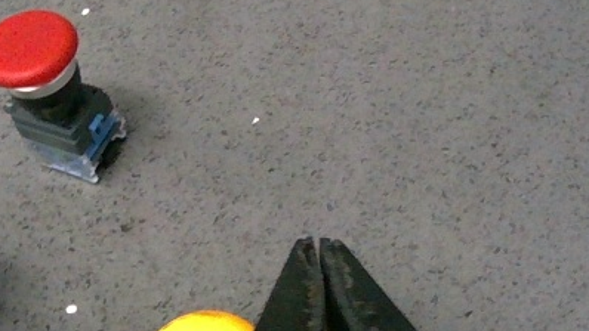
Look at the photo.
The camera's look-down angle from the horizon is 58 deg.
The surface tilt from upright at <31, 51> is 86 deg.
